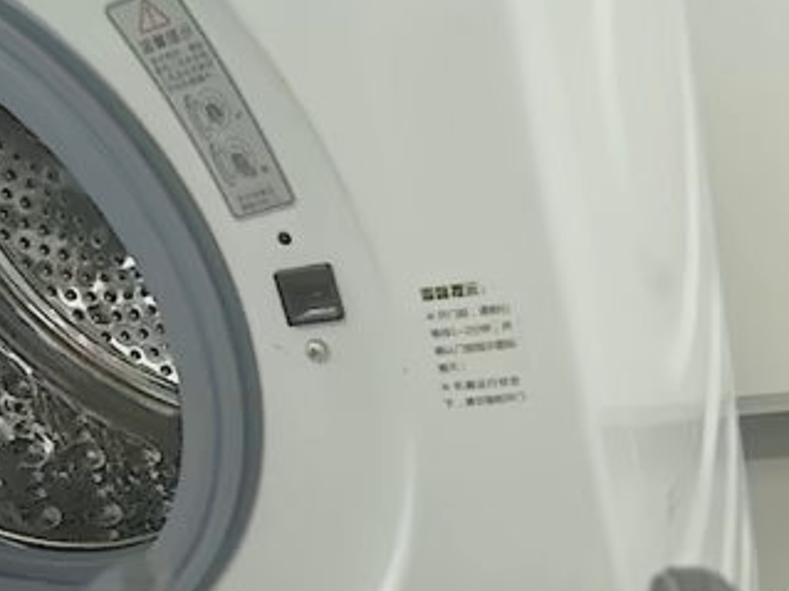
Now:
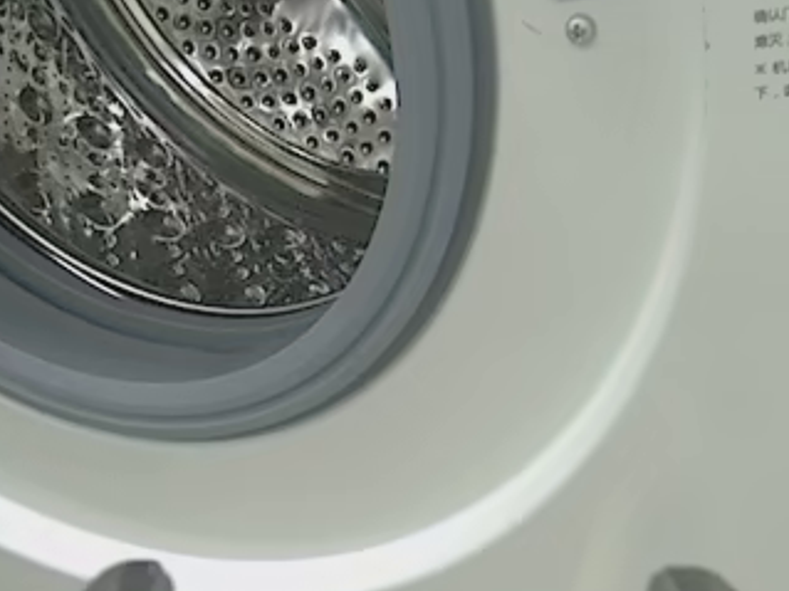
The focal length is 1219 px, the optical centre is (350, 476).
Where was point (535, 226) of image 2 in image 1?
[302, 493]
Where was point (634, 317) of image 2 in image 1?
[385, 564]
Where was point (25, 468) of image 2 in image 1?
out of view
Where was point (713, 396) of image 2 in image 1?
out of view
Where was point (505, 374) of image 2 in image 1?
out of view
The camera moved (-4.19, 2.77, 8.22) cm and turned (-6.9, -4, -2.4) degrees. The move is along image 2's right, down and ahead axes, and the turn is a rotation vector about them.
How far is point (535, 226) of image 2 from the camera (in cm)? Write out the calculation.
Same point in image 1: (302, 493)
Lens distortion: small
Without the rotation = (302, 493) rotated by (6.9, 4, 2.4) degrees = (390, 345)
Shift in x = 390 - 535 = -145 px
Pixels from centre = 390 - 350 = 40 px
Depth = (focal length × move right - pixels from centre × move ahead) / shift = (1219 × (-4.19) - 40 × 8.22) / (-145) = (-5107.61 - 328.8) / (-145) = -5436.41 / (-145) = 37.5 cm
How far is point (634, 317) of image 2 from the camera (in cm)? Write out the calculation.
Same point in image 1: (385, 564)
Lens distortion: small
Without the rotation = (385, 564) rotated by (6.9, 4, 2.4) degrees = (470, 420)
Shift in x = 470 - 634 = -164 px
Pixels from centre = 470 - 350 = 120 px
Depth = (focal length × move right - pixels from centre × move ahead) / shift = (1219 × (-4.19) - 120 × 8.22) / (-164) = (-5107.61 - 986.4) / (-164) = -6094.01 / (-164) = 37.2 cm
